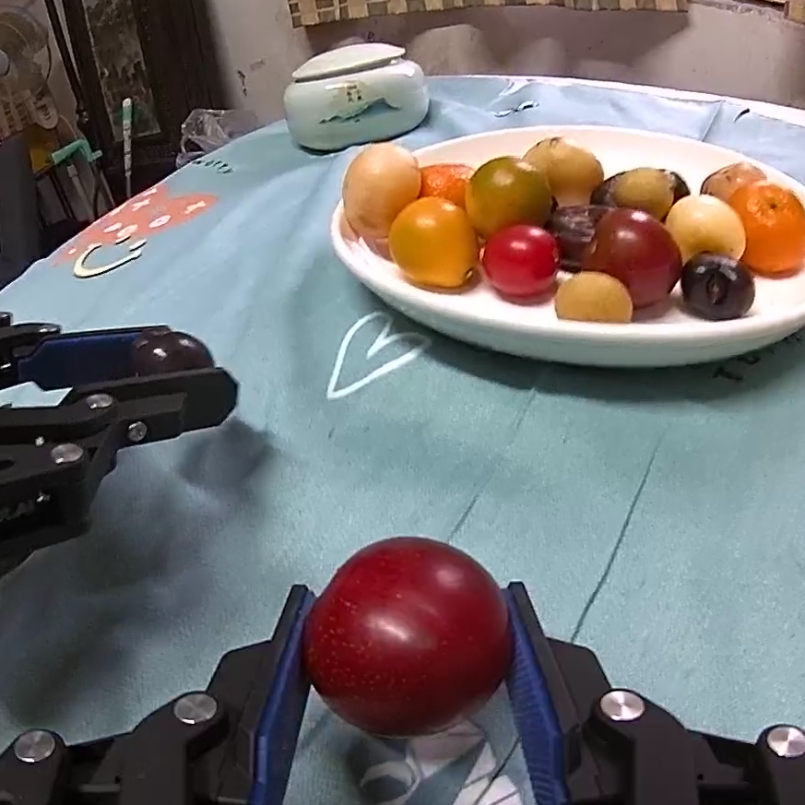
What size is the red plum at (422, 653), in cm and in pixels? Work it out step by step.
True span: about 3.7 cm
Endpoints: (338, 569), (477, 708)
Apparent span = sqrt((477 - 338)^2 + (708 - 569)^2) = 197 px
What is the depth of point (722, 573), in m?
0.136
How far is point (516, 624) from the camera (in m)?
0.104
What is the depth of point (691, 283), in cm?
19.5
